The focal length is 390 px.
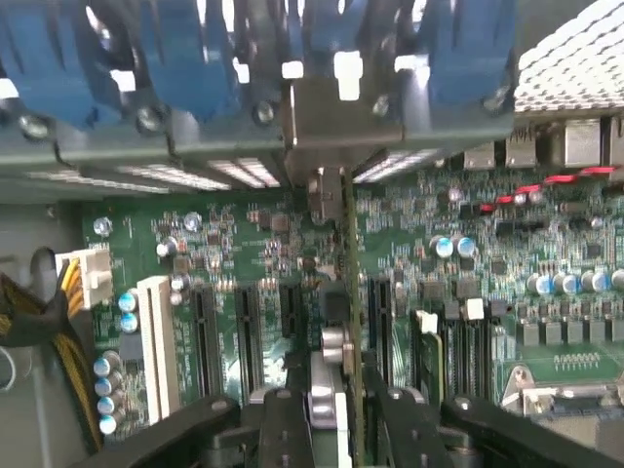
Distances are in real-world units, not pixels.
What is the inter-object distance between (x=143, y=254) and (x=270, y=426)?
118 mm

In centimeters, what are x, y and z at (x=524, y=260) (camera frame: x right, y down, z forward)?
(10.0, 1.0, 17.9)

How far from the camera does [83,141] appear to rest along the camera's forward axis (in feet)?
0.220

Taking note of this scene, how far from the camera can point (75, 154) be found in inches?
2.67

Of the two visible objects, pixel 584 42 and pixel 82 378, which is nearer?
pixel 584 42

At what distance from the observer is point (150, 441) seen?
81 millimetres

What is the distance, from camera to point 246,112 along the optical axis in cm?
6.7

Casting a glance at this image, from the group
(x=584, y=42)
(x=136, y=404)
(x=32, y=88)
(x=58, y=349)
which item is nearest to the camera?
(x=32, y=88)

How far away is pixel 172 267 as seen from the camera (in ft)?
0.581

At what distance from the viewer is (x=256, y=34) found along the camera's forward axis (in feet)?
0.206

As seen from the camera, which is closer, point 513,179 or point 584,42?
point 584,42

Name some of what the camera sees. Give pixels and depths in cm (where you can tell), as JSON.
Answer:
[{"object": "gpu", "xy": [345, 282]}, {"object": "green motherboard", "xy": [243, 243], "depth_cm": 17.7}, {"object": "blue latches", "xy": [195, 58], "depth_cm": 5.5}]

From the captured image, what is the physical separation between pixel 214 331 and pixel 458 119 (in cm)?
14.6

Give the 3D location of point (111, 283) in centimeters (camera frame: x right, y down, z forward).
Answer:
(-9.2, 2.1, 17.6)

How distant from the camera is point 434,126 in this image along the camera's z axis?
6.8 cm

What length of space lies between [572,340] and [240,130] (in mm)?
183

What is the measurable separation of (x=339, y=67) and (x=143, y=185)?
83 mm

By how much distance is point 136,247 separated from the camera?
176mm
